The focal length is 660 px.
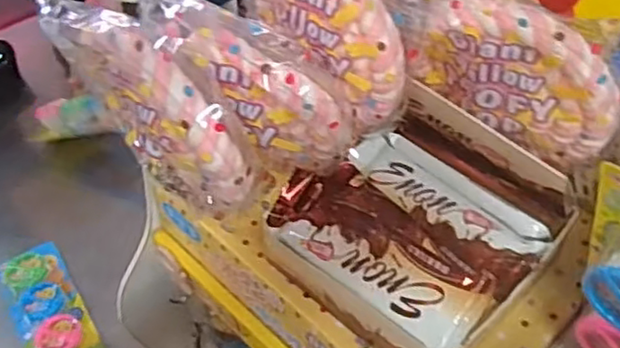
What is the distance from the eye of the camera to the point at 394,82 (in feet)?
1.241

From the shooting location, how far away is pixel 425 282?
0.363 metres

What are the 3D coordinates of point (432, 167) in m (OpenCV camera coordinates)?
(0.081, -0.005, 0.436)

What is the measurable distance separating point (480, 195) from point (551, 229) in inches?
1.86

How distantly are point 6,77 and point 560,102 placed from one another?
0.964 m

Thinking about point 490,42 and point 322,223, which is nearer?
point 490,42

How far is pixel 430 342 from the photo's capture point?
1.160 ft

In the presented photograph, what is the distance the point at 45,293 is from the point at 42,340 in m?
0.052

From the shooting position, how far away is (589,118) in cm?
36.2

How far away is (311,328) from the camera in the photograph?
0.421 meters

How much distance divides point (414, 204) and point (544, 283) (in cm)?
9.7

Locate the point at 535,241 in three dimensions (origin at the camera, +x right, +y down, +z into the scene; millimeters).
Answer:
(135, 41, 394)

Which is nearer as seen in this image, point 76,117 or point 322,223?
point 322,223

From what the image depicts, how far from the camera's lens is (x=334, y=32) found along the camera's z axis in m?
0.378

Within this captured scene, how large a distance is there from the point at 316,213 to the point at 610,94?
0.587ft

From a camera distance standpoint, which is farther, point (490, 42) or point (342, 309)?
point (342, 309)

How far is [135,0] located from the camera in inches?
14.79

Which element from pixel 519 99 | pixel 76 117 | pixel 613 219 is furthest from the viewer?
pixel 76 117

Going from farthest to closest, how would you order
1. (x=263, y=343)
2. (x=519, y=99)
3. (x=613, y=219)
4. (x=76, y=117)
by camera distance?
(x=76, y=117) → (x=263, y=343) → (x=519, y=99) → (x=613, y=219)

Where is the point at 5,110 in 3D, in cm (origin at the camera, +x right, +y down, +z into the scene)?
(-50.3, -10.5, 108.2)

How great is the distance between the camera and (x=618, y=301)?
0.319m

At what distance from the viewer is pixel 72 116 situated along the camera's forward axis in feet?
3.114

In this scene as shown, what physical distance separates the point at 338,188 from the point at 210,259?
122 mm
